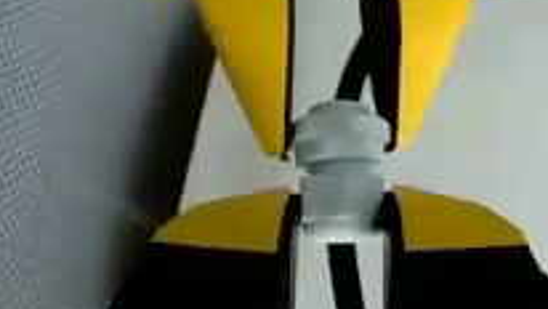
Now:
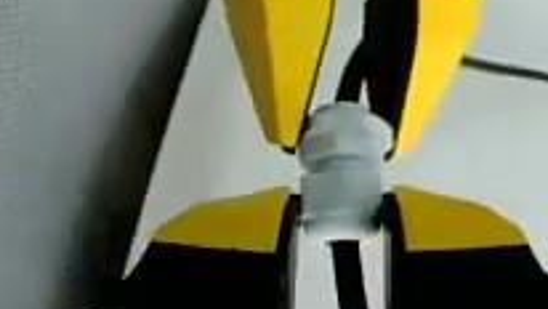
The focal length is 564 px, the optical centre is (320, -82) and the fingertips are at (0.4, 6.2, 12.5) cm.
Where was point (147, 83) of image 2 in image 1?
[190, 28]
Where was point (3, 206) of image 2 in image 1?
[50, 169]
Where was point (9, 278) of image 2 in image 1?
[63, 240]
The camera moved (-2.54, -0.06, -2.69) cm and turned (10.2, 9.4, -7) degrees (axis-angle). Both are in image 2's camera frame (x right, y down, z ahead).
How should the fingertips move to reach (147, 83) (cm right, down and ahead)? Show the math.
Same point in image 1: (190, 28)
Lens distortion: too large to triangulate
Estimated depth ~ 30.7 cm
Right of the camera ~ -10.1 cm
Down from the camera ~ 9.6 cm
Offset = (right, down, depth) - fingertips = (-10.1, 9.6, 30.7) - (0.4, 6.2, 12.5) = (-10.5, 3.4, 18.2) cm
Would the fingertips close on that exact spot? no
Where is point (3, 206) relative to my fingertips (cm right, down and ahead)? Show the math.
Same point in image 1: (50, 169)
Lens distortion: too large to triangulate
Estimated depth ~ 19.8 cm
Right of the camera ~ -14.1 cm
Down from the camera ~ 12.8 cm
Offset = (right, down, depth) - fingertips = (-14.1, 12.8, 19.8) - (0.4, 6.2, 12.5) = (-14.5, 6.6, 7.3) cm
Would the fingertips close on that exact spot? no
